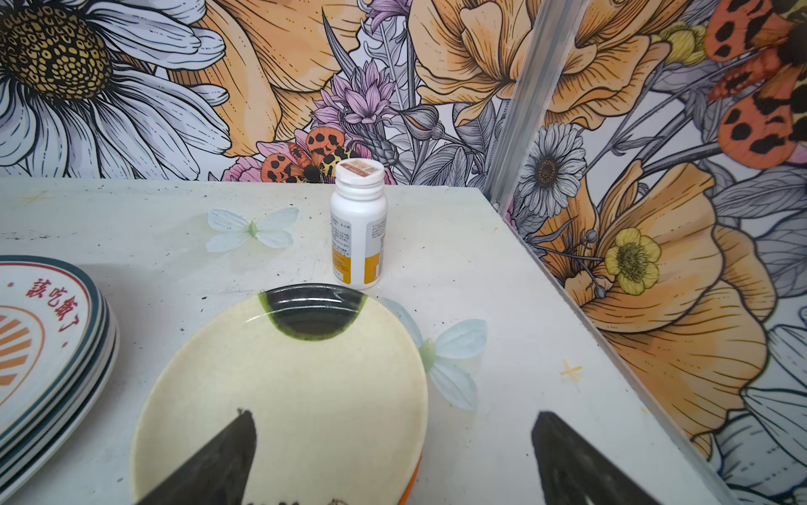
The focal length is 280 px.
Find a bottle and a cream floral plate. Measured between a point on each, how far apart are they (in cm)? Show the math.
Bottle: at (359, 198), depth ≈ 22.4 cm
Cream floral plate: at (309, 356), depth ≈ 19.1 cm
Gap in the image plane ≈ 11.1 cm
Depth gap = 22.4 - 19.1 = 3.3 cm
Straight-line distance = √(gap in the image plane² + depth gap²) = √(11.1² + 3.3²) = 11.6 cm
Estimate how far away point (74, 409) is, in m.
0.159
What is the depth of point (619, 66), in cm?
30.4
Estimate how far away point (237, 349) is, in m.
0.187
